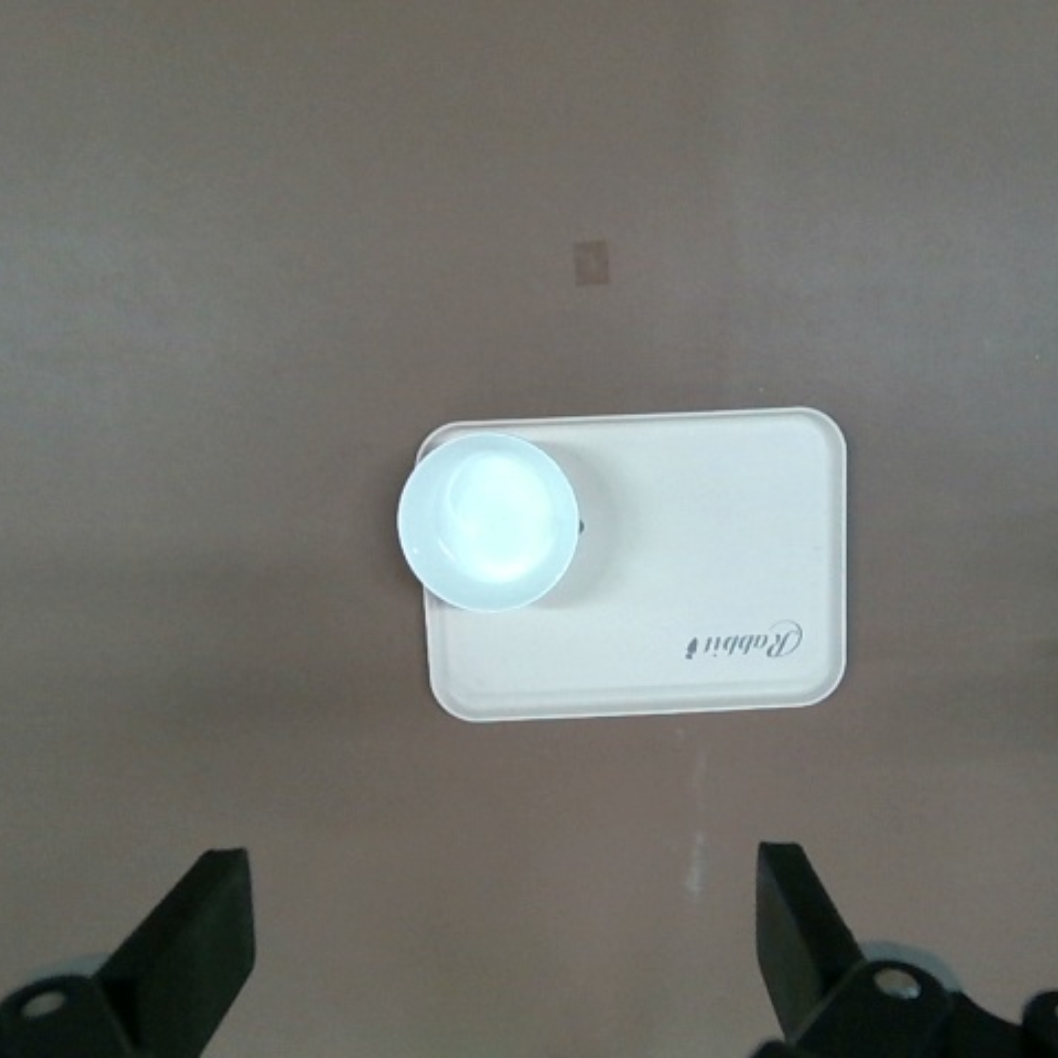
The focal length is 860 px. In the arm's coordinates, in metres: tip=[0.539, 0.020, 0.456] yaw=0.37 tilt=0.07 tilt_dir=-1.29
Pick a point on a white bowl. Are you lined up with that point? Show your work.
White bowl: at (490, 512)
Where the gripper would land: (551, 529)
Offset right in the picture ≈ -0.043 m
Offset up in the picture ≈ 0.011 m
Picture right, in the arm's axes = (cos(yaw), sin(yaw)) = (cos(0.37), sin(0.37)) = (0.932, 0.362)
Picture up, in the arm's axes = (-sin(yaw), cos(yaw)) = (-0.362, 0.932)
Move = offset right × picture right + offset up × picture up = -0.043 × (0.932, 0.362) + 0.011 × (-0.362, 0.932) = (-0.044, -0.005) m
New position = tip + move = (0.539, 0.020) + (-0.044, -0.005) = (0.495, 0.015) m
Distance to move = √((-0.044)² + (-0.005)²) = 0.044 m
Lined up (within 0.02 m)? 0.044 ≥ 0.02, so no
